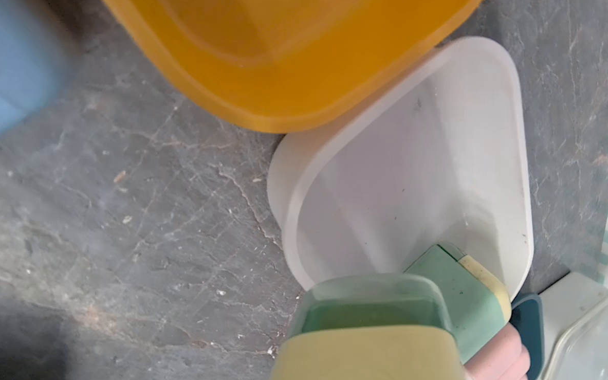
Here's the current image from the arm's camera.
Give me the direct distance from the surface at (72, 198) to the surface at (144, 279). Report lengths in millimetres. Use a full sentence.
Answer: The distance of the surface at (72, 198) from the surface at (144, 279) is about 54 millimetres.
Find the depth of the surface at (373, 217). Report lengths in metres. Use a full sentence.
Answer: Looking through the camera, the surface at (373, 217) is about 0.261 metres away.
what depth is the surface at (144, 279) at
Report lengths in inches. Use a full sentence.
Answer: From where the picture was taken, the surface at (144, 279) is about 8.4 inches away.
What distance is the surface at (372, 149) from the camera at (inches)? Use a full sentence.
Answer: In camera coordinates, the surface at (372, 149) has a depth of 9.4 inches.
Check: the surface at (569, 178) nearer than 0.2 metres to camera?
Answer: no
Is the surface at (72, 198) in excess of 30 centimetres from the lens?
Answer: no
